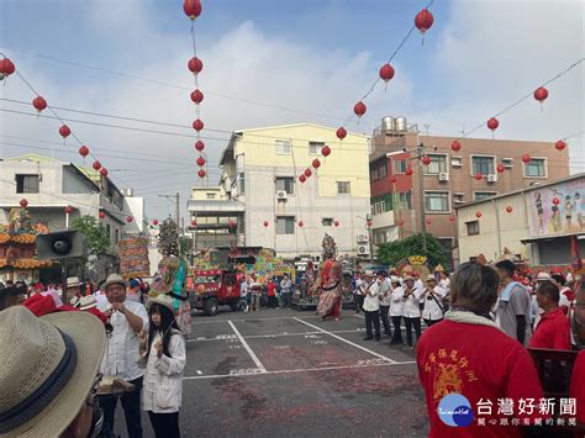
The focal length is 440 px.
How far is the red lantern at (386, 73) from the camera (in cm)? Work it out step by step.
Opposite edges: (387, 62), (387, 82)
Physical span ≈ 37.0 cm
Apparent span = 82 − 62 = 20 px
Depth = focal length × physical span / apparent span = 440 × 37.0 / 20 = 814.0 cm
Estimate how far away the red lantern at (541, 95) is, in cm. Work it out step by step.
Opposite edges: (546, 88), (535, 100)
Physical span ≈ 35.8 cm
Apparent span = √((546 − 535)² + (100 − 88)²) = 16 px
Depth = focal length × physical span / apparent span = 440 × 35.8 / 16 = 984.5 cm
